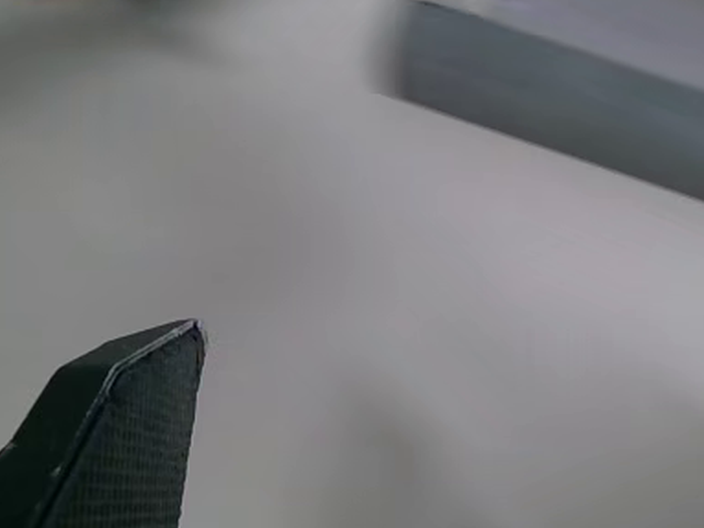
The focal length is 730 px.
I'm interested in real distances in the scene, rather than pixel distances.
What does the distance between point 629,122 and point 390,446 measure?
5.87 inches

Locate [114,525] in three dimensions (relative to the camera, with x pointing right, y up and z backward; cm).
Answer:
(-2.3, -2.5, -7.0)

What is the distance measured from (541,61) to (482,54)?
2.3 centimetres

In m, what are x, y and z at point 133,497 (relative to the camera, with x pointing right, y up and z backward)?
(-0.023, -0.024, -0.075)

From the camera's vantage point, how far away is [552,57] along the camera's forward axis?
0.856 feet

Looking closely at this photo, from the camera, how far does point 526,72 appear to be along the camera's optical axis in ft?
0.874

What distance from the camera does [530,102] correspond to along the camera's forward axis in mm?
268

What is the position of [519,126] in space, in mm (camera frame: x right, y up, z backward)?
(64, 52, -275)

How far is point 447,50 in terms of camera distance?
0.281 metres

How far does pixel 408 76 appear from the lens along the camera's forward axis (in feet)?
0.961

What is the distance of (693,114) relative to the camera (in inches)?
9.45

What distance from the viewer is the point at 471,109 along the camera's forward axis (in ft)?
0.930

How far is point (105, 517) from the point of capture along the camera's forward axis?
2.68 inches

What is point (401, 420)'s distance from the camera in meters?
0.180
